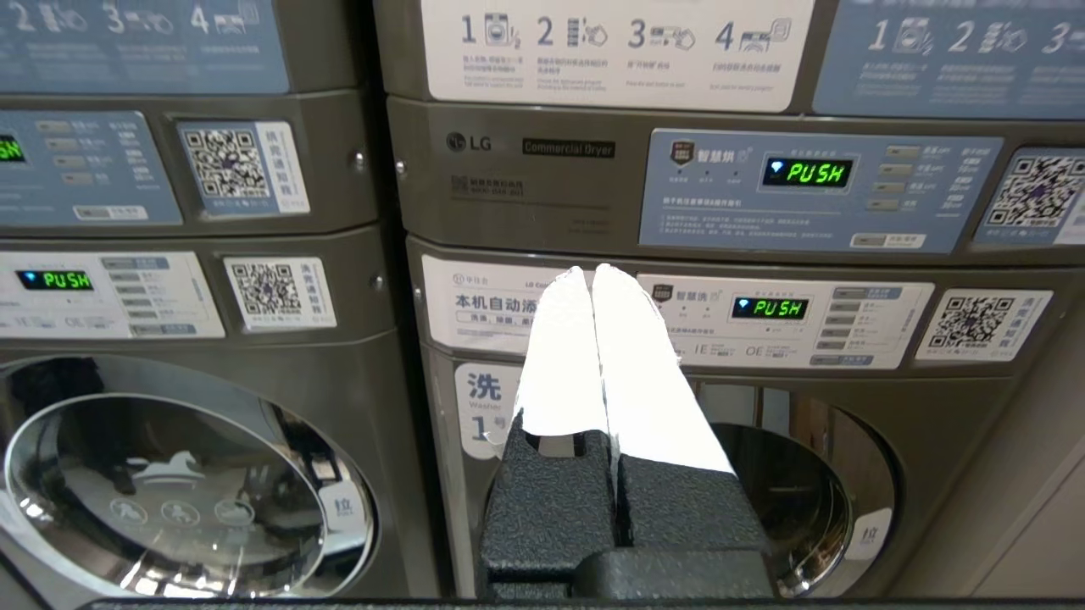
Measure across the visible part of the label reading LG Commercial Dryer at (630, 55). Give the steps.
Physical size ≈ 28.4 cm
Edge pixels: (426, 55), (801, 55)
Size in the image = 801 - 426 = 375 px
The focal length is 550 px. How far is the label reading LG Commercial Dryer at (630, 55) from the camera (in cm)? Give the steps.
Distance from the camera = focal length × physical size / size in the image = 550 × 28.4 / 375 = 41.7 cm
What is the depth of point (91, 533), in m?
0.80
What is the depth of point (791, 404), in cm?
59.8
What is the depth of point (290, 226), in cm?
53.5
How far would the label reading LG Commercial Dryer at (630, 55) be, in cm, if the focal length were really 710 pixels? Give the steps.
Distance from the camera = focal length × physical size / size in the image = 710 × 28.4 / 375 = 53.8 cm
